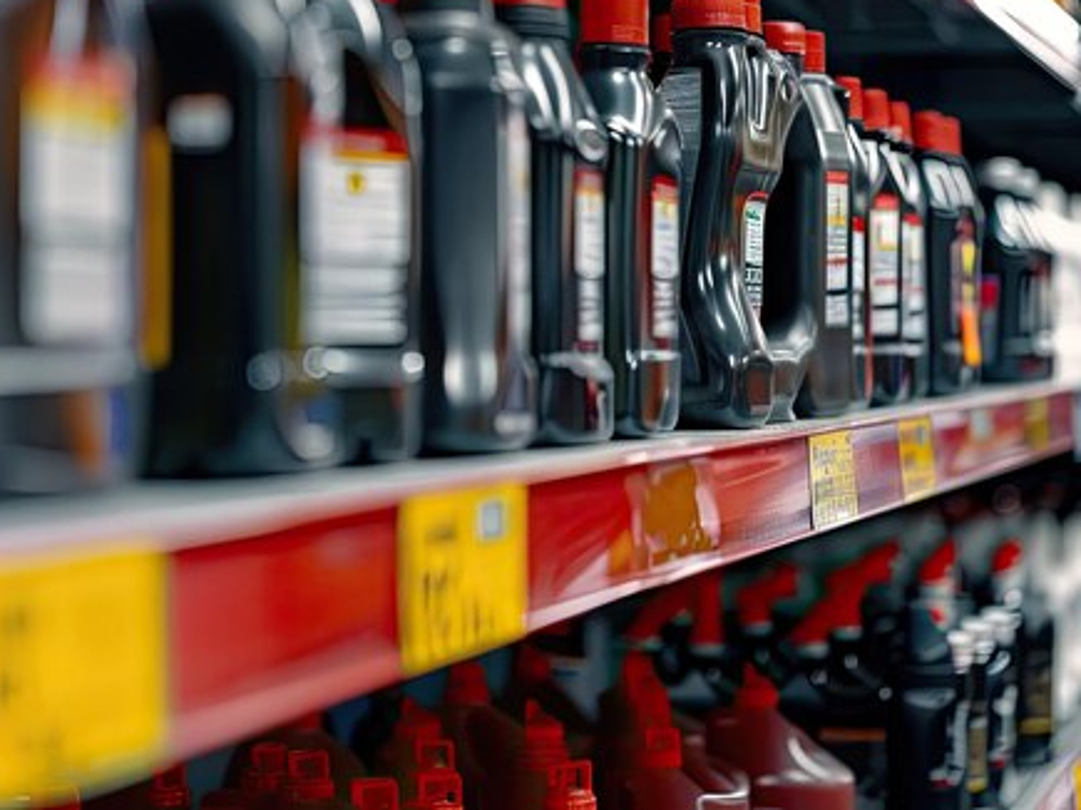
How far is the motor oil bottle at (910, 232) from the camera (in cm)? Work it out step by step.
Opposite edges: (905, 102), (921, 397)
Physical size ≈ 27.3 cm
Size in the image = sqrt((921 - 905)^2 + (397 - 102)^2) = 295 px
Focal length ≈ 1950 px
Depth = focal length * physical size / size in the image = 1950 * 27.3 / 295 = 180.5 cm
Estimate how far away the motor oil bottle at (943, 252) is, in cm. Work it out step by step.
Opposite edges: (943, 114), (959, 391)
Physical size ≈ 27.8 cm
Size in the image = sqrt((959 - 943)^2 + (391 - 114)^2) = 277 px
Depth = focal length * physical size / size in the image = 1950 * 27.8 / 277 = 195.7 cm
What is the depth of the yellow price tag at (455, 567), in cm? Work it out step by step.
Opposite edges: (463, 487), (462, 659)
Physical size ≈ 6.7 cm
Size in the image = sqrt((463 - 462)^2 + (659 - 487)^2) = 172 px
Depth = focal length * physical size / size in the image = 1950 * 6.7 / 172 = 76.0 cm
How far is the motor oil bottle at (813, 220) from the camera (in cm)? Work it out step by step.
Opposite edges: (803, 26), (808, 416)
Physical size ≈ 29.7 cm
Size in the image = sqrt((808 - 803)^2 + (416 - 26)^2) = 390 px
Depth = focal length * physical size / size in the image = 1950 * 29.7 / 390 = 148.5 cm
